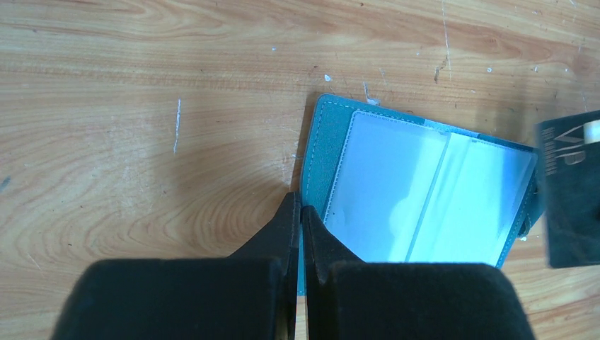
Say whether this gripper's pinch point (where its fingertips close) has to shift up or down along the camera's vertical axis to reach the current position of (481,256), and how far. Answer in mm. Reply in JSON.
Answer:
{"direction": "down", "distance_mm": 35}

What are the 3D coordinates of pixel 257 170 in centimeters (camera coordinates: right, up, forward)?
(-2.2, 0.1, 14.3)

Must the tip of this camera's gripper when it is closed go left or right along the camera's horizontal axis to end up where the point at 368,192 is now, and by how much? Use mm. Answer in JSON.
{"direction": "right", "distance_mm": 33}

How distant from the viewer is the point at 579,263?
160 mm

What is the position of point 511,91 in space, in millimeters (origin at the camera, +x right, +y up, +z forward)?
(128, 50, 187)

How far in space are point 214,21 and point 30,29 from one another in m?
0.062

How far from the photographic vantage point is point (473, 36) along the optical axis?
6.65 inches

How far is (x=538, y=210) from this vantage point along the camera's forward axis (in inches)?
7.75

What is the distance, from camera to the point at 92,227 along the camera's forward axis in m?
0.124

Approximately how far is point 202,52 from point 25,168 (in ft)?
0.258

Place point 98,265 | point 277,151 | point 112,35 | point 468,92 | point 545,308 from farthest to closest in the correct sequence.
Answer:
point 545,308, point 468,92, point 277,151, point 112,35, point 98,265

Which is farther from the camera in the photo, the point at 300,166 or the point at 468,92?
the point at 468,92

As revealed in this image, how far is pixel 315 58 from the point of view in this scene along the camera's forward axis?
14.1cm

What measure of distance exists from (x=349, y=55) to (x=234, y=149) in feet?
0.232

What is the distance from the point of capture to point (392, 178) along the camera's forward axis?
160 millimetres

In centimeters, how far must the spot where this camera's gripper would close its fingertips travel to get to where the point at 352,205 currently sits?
2.6

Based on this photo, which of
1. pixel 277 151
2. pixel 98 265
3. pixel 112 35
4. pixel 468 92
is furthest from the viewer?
pixel 468 92

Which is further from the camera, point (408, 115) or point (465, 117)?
point (465, 117)

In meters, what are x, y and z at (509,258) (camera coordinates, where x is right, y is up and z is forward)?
(0.149, -0.062, 0.221)

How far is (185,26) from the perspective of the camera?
0.120m

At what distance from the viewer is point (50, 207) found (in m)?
0.117

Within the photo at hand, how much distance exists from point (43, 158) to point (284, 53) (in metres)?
0.103

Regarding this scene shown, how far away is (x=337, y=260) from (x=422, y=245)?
115mm

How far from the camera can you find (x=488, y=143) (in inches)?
6.83

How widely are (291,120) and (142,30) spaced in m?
0.069

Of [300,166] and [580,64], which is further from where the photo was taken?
[580,64]

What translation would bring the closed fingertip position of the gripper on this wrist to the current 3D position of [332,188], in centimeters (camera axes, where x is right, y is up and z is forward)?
(1.4, 1.1, 0.2)
